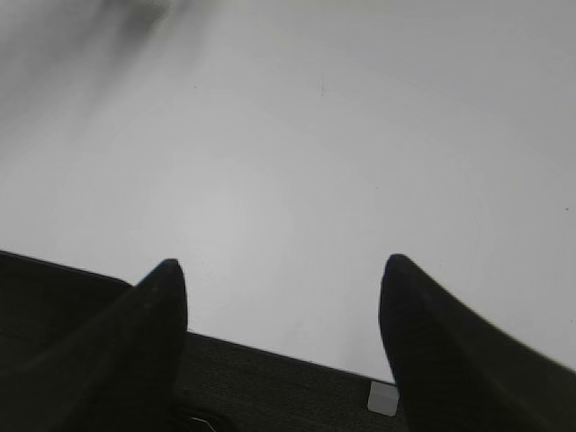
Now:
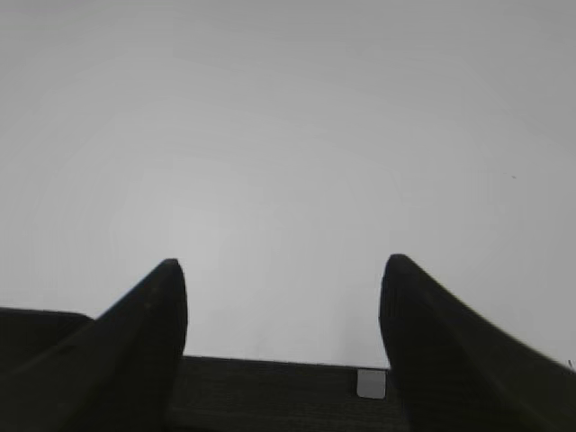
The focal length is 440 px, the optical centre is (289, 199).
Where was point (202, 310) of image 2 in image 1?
[227, 295]
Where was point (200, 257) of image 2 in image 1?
[233, 243]
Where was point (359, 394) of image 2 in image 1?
[369, 408]
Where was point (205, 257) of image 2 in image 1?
[238, 244]
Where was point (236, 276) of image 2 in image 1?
[265, 267]
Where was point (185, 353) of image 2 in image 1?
[206, 334]
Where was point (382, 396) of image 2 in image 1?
[393, 414]
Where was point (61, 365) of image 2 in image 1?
on the gripper
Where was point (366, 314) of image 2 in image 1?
hidden
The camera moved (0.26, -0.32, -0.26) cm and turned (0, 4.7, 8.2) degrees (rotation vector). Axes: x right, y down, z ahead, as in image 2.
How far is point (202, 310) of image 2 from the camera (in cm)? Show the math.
Match in image 1: (227, 295)
Lens distortion: small
With the camera's turn undone = (227, 295) rotated by (0, -4.7, -8.2) degrees = (204, 307)
Shift in y = 307 - 310 = -3 px, too small to triangulate
Depth by eye ≈ 31.5 cm
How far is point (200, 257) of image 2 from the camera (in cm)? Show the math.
Match in image 1: (233, 243)
Lens distortion: small
With the camera's turn undone = (233, 243) rotated by (0, -4.7, -8.2) degrees = (203, 254)
Shift in x = 203 - 200 = 3 px, too small to triangulate
Depth by eye ≈ 33.2 cm
